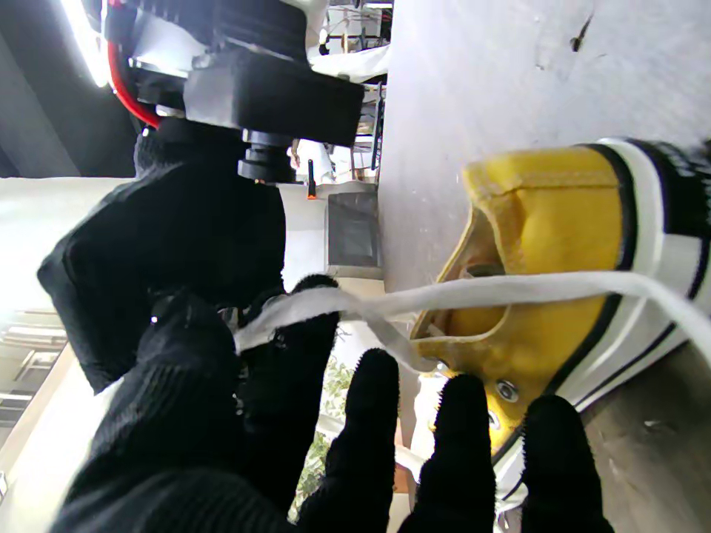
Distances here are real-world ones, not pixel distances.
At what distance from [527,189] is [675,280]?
0.135ft

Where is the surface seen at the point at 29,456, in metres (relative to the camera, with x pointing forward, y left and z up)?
(0.499, 0.433, -0.252)

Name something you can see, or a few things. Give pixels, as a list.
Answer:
- white lace (506,288)

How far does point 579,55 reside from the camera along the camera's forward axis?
173mm

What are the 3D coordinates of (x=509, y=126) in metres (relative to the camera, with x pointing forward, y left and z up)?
(0.243, -0.088, 0.080)

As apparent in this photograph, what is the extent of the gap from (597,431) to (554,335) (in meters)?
0.069

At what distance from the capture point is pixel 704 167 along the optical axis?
0.348ft

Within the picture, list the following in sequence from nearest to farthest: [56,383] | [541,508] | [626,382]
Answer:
[541,508]
[626,382]
[56,383]

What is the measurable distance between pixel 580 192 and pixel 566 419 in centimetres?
5.9

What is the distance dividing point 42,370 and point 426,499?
2.291ft

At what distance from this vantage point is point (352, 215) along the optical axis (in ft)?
2.996

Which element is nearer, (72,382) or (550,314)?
(550,314)

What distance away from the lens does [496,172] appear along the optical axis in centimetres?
10.7

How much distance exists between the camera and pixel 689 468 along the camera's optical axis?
11.3 cm

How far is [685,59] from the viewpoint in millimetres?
123

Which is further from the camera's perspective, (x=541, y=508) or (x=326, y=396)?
(x=326, y=396)

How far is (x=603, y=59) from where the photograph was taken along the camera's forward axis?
0.158m

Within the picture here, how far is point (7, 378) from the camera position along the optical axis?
0.567m
